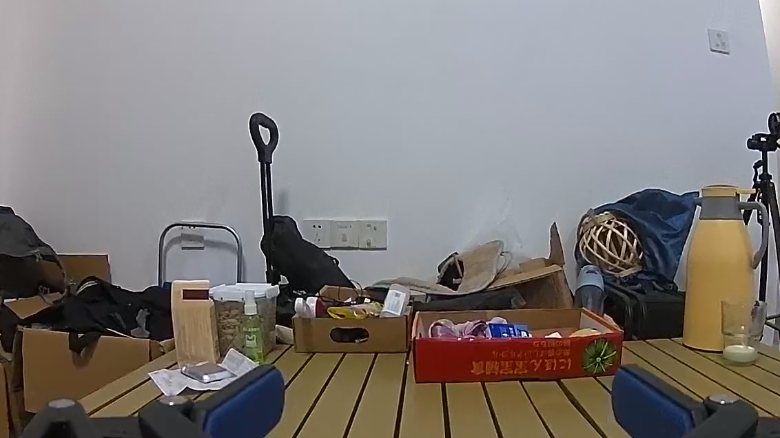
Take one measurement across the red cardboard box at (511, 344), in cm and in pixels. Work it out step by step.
True span ≈ 31.9 cm
Endpoints: (413, 347), (622, 342)
Span in pixels = √((622 − 413)² + (347 − 342)²) = 209 px
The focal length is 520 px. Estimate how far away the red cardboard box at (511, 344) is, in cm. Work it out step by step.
Depth = focal length × true span ÷ span in pixels = 520 × 31.9 ÷ 209 = 79.4 cm
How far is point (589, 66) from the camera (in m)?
1.519
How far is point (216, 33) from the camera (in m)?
1.459
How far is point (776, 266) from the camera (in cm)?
156.6
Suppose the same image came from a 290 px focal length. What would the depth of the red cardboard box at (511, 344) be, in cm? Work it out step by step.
Depth = focal length × true span ÷ span in pixels = 290 × 31.9 ÷ 209 = 44.3 cm
